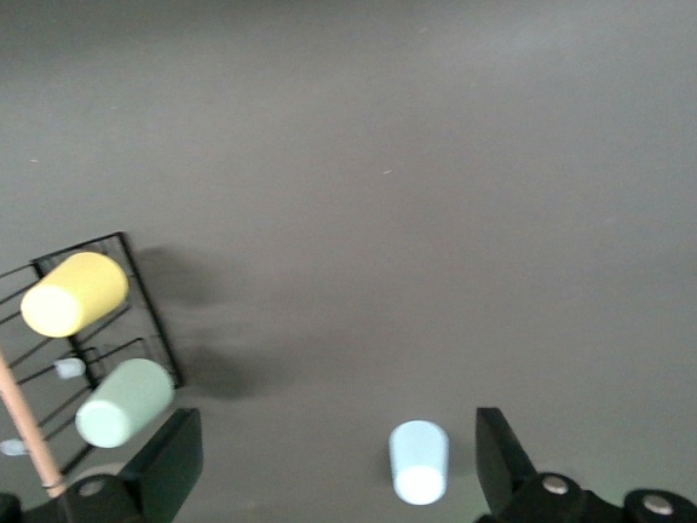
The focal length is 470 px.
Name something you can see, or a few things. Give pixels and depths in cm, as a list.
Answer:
- blue cup (419, 461): 57.4 cm

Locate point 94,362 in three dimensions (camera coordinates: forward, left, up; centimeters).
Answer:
(65.5, 35.2, -14.0)

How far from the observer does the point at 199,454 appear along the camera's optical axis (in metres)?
0.155

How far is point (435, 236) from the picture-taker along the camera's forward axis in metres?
0.571

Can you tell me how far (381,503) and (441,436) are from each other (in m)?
0.151

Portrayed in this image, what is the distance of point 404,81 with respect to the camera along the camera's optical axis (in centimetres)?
52.5

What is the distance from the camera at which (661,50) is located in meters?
0.491

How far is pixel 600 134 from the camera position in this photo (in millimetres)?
520

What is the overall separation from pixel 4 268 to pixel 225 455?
0.400m

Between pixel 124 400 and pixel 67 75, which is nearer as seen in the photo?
pixel 124 400

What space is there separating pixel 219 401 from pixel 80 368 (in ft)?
0.697

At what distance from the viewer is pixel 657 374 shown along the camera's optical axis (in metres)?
0.592

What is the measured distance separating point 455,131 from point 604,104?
0.545 ft

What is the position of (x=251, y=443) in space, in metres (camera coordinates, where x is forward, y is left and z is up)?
(0.679, 0.140, -0.263)

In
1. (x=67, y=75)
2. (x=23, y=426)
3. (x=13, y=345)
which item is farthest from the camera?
(x=13, y=345)

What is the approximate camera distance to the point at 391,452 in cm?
63.9

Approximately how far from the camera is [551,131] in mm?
525

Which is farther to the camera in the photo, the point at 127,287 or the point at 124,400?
the point at 127,287
